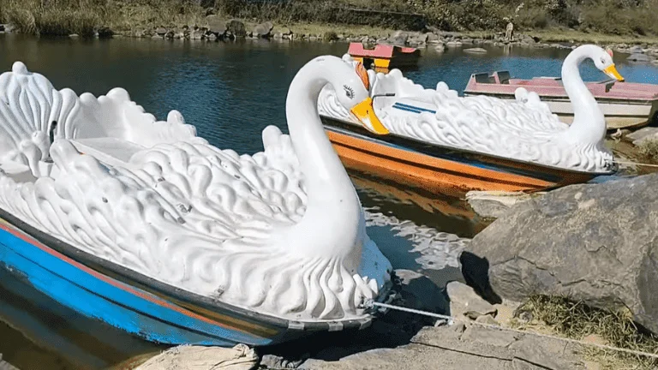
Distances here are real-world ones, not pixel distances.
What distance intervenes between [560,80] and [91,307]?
10512 mm

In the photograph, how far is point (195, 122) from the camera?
34.8 feet

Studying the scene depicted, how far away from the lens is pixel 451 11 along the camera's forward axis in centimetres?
3484

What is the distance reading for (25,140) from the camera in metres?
4.96

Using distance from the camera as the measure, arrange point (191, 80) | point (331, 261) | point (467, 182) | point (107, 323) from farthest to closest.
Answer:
point (191, 80)
point (467, 182)
point (107, 323)
point (331, 261)

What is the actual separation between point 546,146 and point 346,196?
4149 millimetres

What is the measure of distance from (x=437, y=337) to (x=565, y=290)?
3.36 feet

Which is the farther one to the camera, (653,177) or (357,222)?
(653,177)

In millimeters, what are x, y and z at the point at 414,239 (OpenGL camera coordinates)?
(887, -566, -6656)

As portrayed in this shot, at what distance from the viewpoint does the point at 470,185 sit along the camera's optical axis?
802 cm

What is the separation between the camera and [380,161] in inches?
349

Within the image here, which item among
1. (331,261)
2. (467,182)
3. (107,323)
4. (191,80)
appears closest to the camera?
(331,261)

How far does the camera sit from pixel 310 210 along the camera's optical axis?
12.5 feet

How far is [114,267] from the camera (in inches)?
151

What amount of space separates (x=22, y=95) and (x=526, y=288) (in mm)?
4489

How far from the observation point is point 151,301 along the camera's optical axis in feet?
12.8

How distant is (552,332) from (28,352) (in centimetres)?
357

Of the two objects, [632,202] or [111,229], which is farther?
[632,202]

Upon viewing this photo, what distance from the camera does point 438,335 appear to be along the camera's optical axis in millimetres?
4266

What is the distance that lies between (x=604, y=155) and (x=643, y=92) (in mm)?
5307

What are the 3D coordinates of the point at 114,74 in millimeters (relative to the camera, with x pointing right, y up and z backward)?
(-4833, 2479, -14406)

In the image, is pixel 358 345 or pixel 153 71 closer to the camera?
pixel 358 345

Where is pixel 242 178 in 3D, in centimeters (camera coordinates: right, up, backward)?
(-61, 5, -448)
